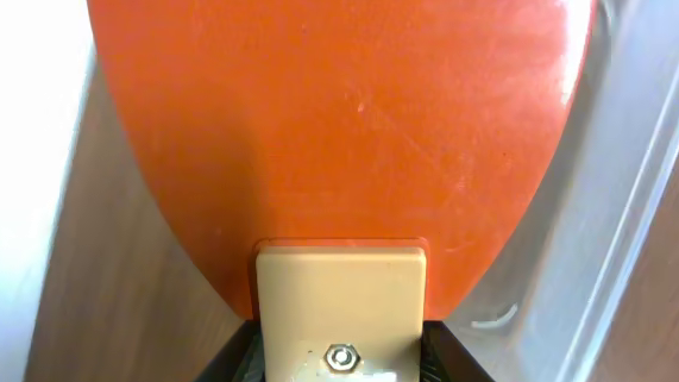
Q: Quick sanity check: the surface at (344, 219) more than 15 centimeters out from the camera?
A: No.
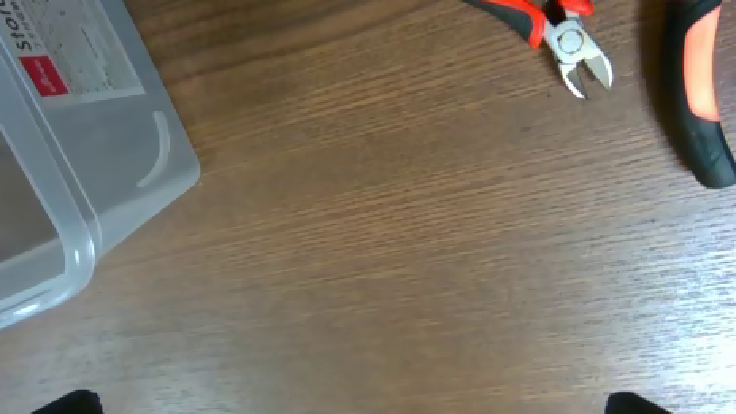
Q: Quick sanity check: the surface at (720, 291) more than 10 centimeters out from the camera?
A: Yes.
